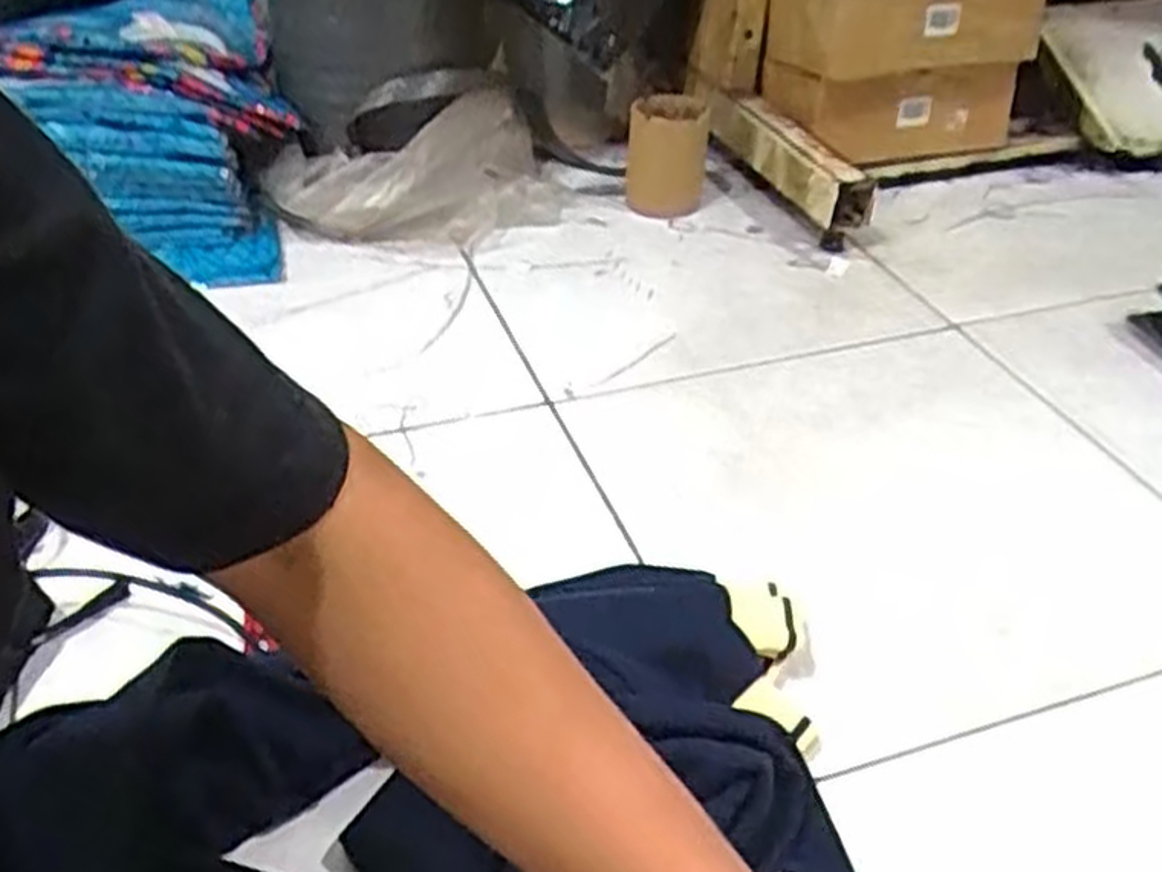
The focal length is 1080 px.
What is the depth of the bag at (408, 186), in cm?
111.3
